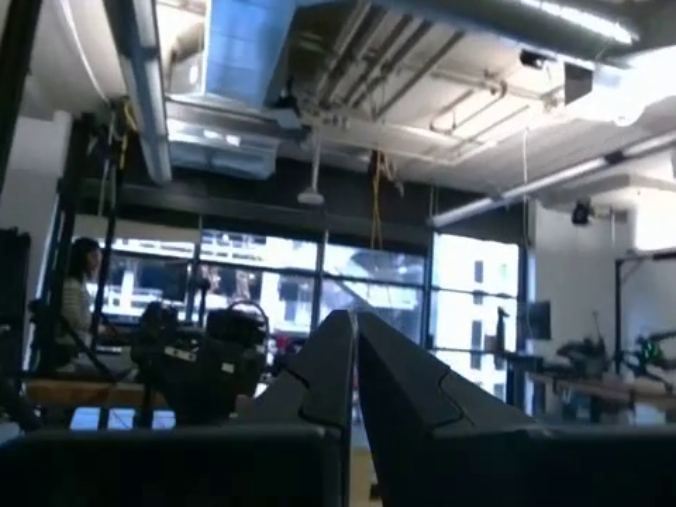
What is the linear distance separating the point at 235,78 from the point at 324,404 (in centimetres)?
315.6

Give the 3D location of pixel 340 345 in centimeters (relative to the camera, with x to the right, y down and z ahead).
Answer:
(0.0, 1.7, 8.5)

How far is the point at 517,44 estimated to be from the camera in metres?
2.32

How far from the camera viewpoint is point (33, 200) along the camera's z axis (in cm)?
346.3

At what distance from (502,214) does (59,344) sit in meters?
4.25

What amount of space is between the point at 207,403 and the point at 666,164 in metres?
4.79

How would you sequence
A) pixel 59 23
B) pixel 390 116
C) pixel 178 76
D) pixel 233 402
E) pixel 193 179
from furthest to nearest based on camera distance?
pixel 193 179, pixel 390 116, pixel 178 76, pixel 59 23, pixel 233 402

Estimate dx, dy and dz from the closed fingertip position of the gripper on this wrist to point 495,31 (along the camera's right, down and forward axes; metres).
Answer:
(0.756, -1.097, 2.133)

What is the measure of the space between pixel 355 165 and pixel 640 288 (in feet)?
9.52

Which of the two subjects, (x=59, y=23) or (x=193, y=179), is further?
(x=193, y=179)

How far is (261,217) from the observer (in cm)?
443.9

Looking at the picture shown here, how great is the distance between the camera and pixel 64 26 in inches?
106.83

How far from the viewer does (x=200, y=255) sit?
4.34 metres

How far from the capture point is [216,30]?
248.3cm

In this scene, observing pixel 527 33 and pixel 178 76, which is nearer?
pixel 527 33

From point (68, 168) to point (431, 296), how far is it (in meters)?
3.51

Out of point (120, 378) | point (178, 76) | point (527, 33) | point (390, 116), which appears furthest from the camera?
point (390, 116)

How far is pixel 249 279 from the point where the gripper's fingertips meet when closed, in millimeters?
4406

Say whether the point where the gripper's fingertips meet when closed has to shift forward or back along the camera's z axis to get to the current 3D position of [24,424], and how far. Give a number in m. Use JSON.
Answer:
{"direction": "forward", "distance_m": 0.520}

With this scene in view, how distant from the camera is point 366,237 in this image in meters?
4.68

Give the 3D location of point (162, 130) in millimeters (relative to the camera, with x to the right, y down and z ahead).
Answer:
(-1114, -782, 2858)

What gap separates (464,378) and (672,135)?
3967 millimetres

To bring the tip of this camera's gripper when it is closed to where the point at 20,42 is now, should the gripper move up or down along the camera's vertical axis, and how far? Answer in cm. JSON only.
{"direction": "up", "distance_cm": 32.2}

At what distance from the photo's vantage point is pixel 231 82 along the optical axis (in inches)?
117.28

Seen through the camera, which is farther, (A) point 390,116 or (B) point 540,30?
(A) point 390,116

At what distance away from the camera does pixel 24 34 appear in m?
0.64

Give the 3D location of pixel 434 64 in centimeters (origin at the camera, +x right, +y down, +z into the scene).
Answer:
(64.0, -126.3, 306.8)
